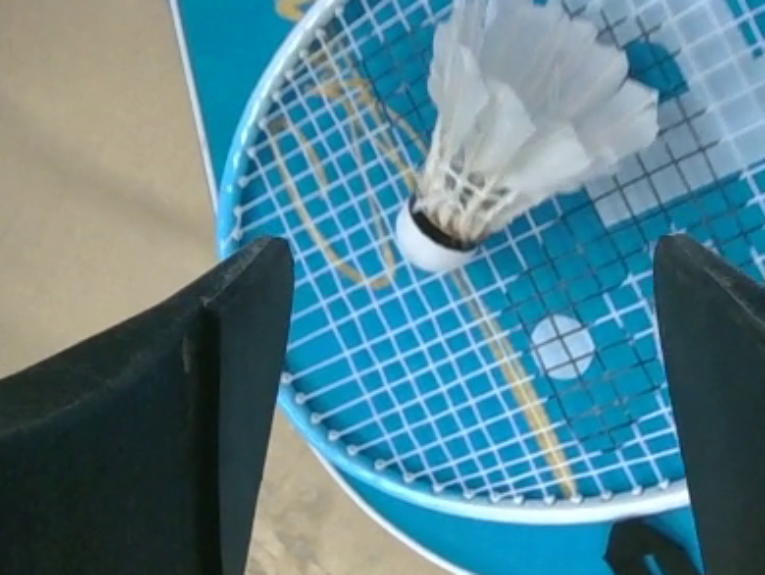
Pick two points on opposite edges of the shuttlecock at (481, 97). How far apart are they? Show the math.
Real size ≈ 5.4 cm
Edges: (438, 29), (545, 198)
Size in pixels = √((545 - 438)² + (198 - 29)²) = 200 px
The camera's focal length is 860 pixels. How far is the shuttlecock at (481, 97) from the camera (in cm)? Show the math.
Depth = focal length × real size / size in pixels = 860 × 5.4 / 200 = 23.2 cm
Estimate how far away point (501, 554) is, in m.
0.286
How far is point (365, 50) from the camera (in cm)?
28.0
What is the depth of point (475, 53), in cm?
22.9
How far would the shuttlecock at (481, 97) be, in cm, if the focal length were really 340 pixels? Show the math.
Depth = focal length × real size / size in pixels = 340 × 5.4 / 200 = 9.2 cm
